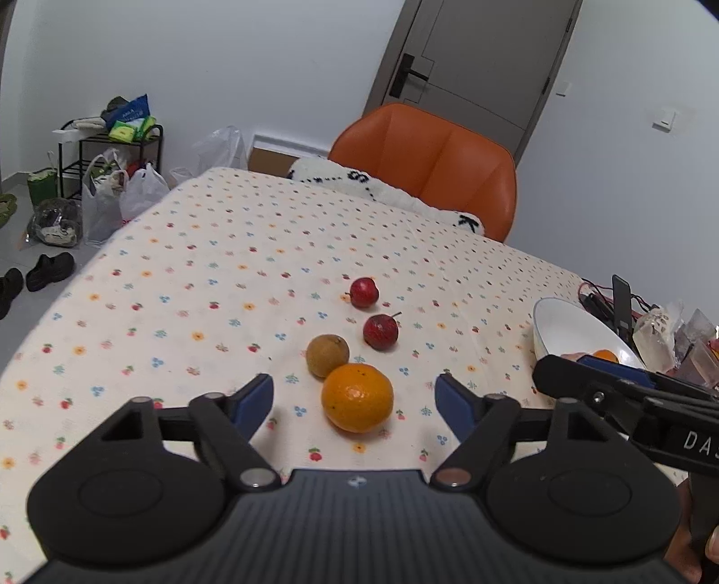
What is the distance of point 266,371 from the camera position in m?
0.193

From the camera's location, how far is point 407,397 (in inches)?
8.32

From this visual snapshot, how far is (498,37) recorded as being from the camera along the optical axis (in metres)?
1.166

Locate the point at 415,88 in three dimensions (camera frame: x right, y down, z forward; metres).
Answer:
(0.284, -1.024, 1.364)

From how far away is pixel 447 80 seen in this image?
1.332 metres

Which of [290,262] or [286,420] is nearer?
[286,420]

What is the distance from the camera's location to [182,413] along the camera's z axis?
0.089 m

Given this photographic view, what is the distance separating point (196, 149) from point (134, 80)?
0.676 meters

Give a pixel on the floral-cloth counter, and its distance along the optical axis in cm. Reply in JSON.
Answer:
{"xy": [201, 278], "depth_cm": 23.8}

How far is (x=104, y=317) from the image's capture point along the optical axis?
17.5cm

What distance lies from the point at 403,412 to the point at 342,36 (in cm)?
164.1

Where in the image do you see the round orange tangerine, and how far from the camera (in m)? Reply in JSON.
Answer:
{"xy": [356, 397], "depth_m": 0.164}

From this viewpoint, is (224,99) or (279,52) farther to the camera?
(224,99)

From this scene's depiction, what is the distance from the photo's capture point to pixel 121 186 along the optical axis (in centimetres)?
113.1

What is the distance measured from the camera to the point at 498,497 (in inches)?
1.99

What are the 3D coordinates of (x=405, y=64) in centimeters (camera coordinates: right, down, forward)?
(23.2, -112.1, 128.3)

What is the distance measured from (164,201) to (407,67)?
4.840 ft

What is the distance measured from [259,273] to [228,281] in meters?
0.029

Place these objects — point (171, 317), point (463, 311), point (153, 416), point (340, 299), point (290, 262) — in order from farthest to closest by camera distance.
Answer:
point (463, 311)
point (290, 262)
point (340, 299)
point (171, 317)
point (153, 416)
